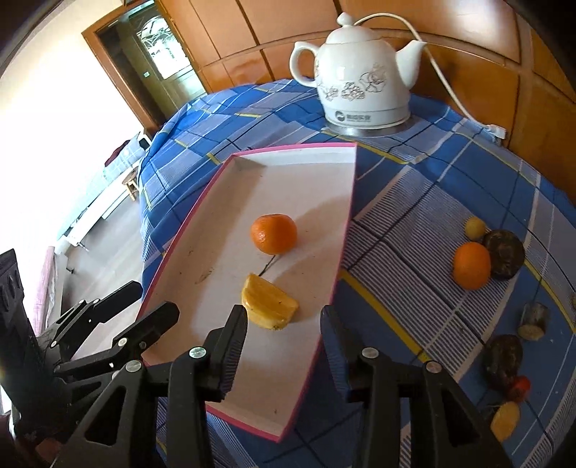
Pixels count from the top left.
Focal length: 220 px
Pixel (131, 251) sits 132.0 centimeters from the camera.
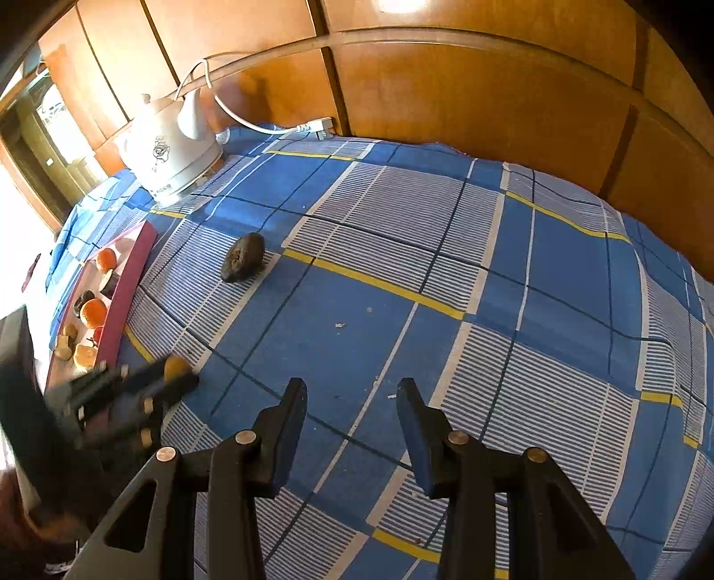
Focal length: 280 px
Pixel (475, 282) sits 19.2 centimeters from the camera.
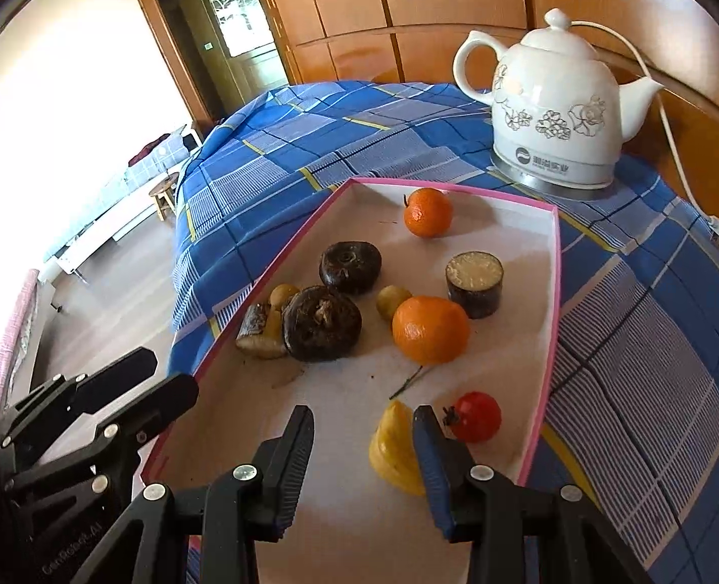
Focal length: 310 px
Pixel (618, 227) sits 21.3 centimeters from the camera.
